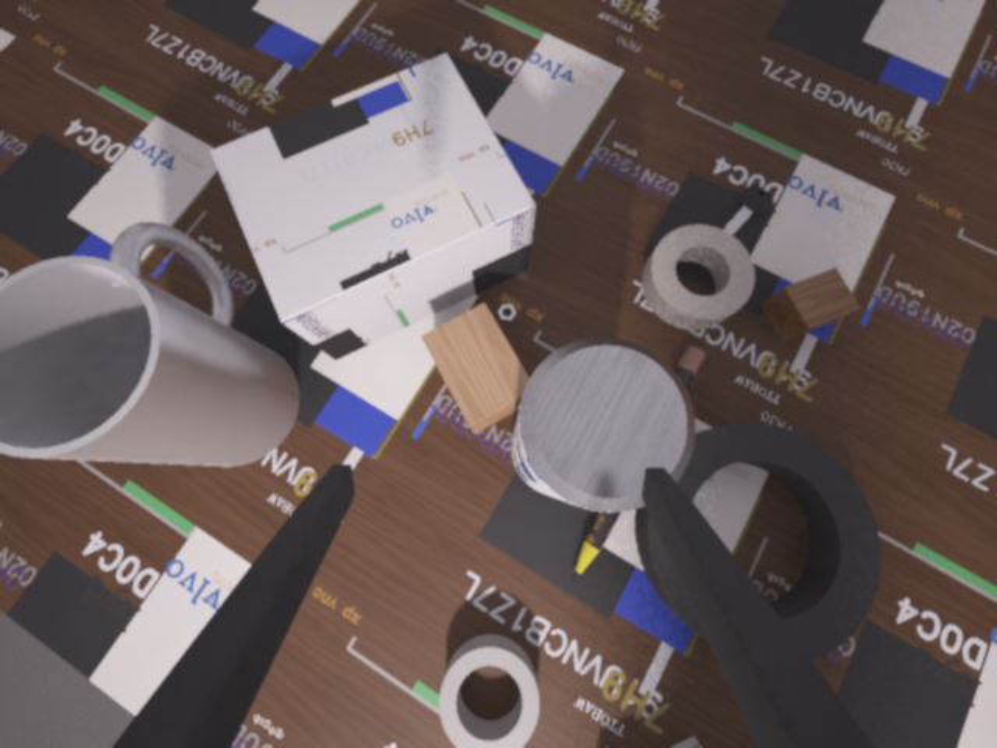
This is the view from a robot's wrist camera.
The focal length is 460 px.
How far must the fingertips go to be at the mug? [centimetres] No need to be exact. Don't use digits.
Answer:
Twenty-two centimetres
Hey, is the hand aimed at the block at pixel (477, 366) to within about 4.6 centimetres?
Answer:
Yes
Calculate the tool-frame translation, excluding approach, that aligns the gripper with the roll of tape at pixel (831, 527). [centimetres] No need to be exact. Don't use digits.
Answer:
Seventeen centimetres right and ten centimetres down
I need the distance from the fingertips to the roll of tape at pixel (489, 730). [centimetres] No need to be exact. Don't use digits.
Answer:
Nineteen centimetres
Side offset from my fingertips to point (575, 430)? [centimetres] No need to be exact. Don't use digits.
Answer:
Two centimetres right
sideways offset the box at pixel (379, 208) vs gripper
[centimetres] No need to be exact. Don't use digits.
Answer:
Six centimetres left
